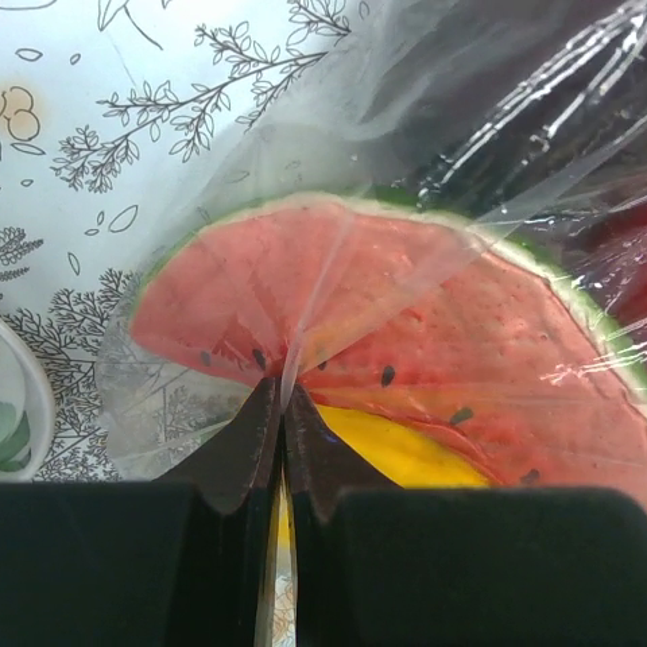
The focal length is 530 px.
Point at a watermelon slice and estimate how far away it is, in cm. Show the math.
Position in the image: (503, 363)
Edges: (390, 419), (465, 219)
Size in the image = sqrt((465 - 390)^2 + (419 - 219)^2) = 214 px
Real size: about 5.5 cm
Depth = focal length * real size / size in the image = 530 * 5.5 / 214 = 13.6 cm
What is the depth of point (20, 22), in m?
0.131
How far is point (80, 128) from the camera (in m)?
0.145
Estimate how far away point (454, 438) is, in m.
0.141
